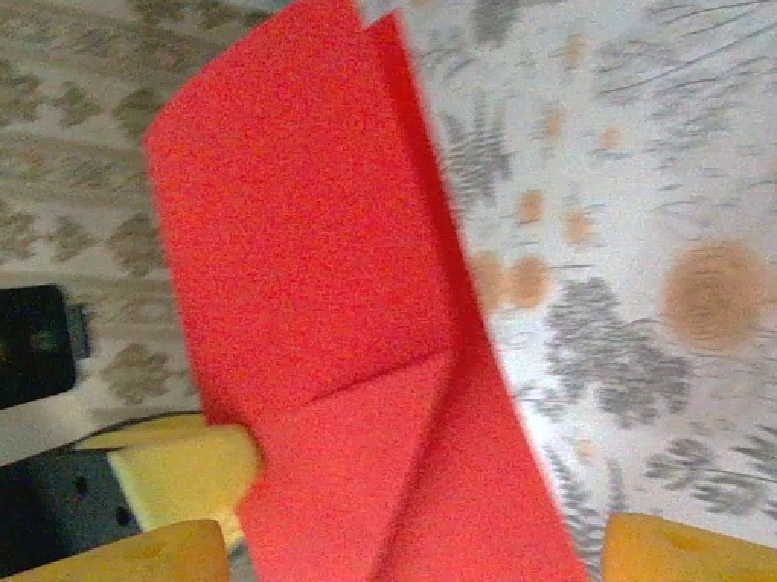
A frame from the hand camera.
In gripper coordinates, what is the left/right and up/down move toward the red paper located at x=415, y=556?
0.001 meters right and 0.050 meters down
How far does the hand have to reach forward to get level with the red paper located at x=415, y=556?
0.045 meters
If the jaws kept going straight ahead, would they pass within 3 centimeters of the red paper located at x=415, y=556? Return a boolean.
False
